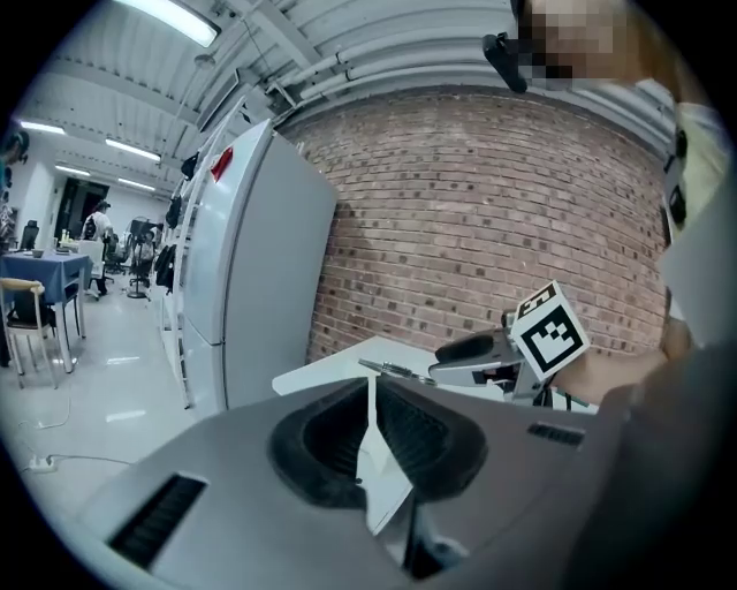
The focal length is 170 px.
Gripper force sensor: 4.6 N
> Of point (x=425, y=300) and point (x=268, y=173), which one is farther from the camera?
point (x=425, y=300)
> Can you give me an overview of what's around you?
I'm in a bright indoor room with a brick wall ahead and a tall, pale fridge-like cabinet beside it. A white surface lies just past the gripper, and a second device carrying a black-and-white marker is to the right. On the left, the room opens onto a shiny floor with furniture and people in the background.
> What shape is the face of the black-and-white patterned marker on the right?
It's square.
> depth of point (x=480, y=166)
about 669 millimetres
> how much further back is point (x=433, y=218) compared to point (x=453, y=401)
about 703 millimetres
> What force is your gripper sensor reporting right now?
It reads 4.6 N.
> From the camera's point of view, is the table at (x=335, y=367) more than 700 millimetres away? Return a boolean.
false
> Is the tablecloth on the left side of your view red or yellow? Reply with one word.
Blue
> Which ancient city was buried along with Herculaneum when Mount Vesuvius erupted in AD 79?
Pompeii was buried in that eruption.
